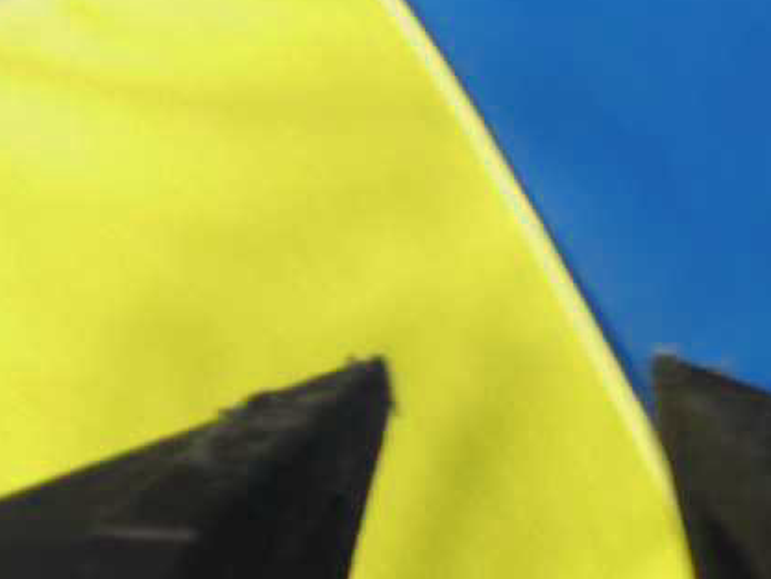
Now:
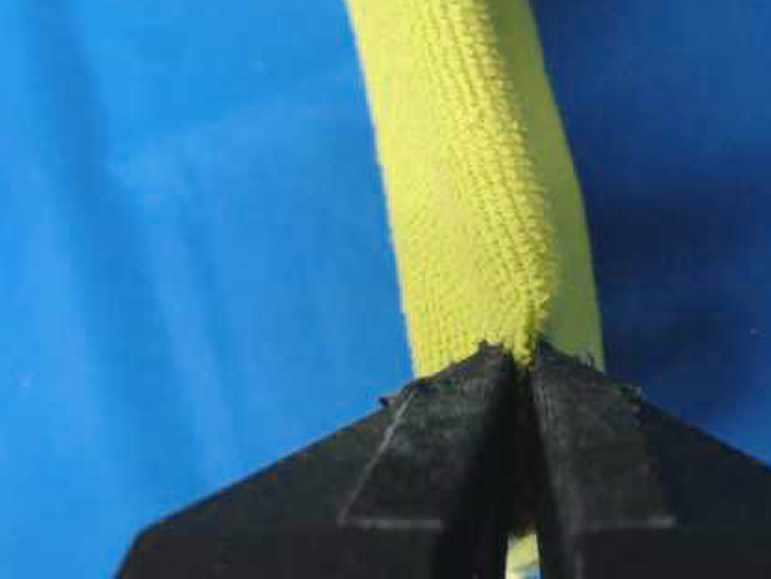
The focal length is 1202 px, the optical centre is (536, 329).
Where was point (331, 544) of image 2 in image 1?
on the gripper
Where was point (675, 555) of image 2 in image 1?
on the gripper
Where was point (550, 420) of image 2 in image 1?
on the gripper
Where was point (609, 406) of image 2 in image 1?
on the gripper
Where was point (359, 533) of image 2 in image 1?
on the gripper
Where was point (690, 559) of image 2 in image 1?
on the gripper
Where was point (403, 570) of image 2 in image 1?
on the gripper
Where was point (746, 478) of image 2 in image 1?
on the gripper
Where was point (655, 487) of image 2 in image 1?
on the gripper
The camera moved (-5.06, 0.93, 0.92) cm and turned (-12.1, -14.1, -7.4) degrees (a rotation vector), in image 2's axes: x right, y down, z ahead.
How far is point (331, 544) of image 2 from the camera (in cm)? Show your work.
In image 1: it moves with the camera, so can't triangulate
Depth by eye ~ 8.4 cm
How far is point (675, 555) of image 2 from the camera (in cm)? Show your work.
In image 1: it moves with the camera, so can't triangulate
Depth by eye ~ 8.2 cm
